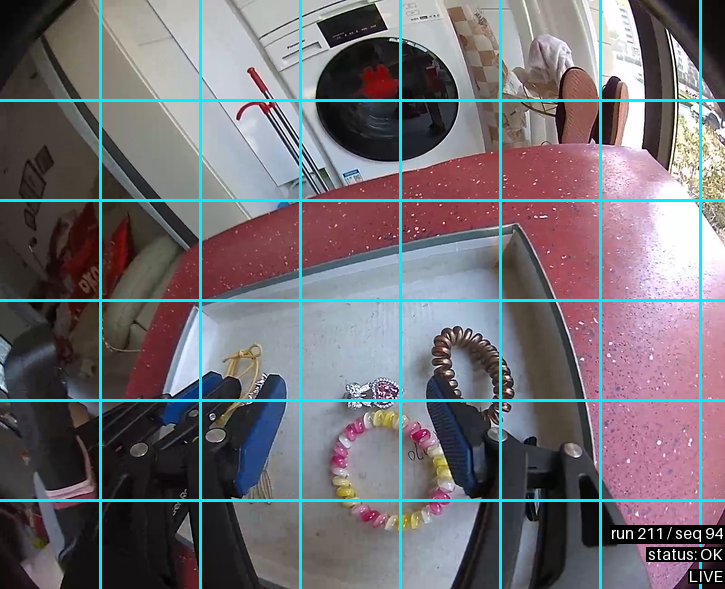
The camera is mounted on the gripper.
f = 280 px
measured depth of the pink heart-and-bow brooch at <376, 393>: 0.15 m
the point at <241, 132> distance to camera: 0.89 m
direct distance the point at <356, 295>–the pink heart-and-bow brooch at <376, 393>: 0.08 m
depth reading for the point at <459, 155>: 0.95 m
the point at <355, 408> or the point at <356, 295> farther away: The point at <356, 295>
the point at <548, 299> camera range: 0.12 m
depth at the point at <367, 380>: 0.17 m
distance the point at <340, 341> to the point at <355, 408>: 0.05 m
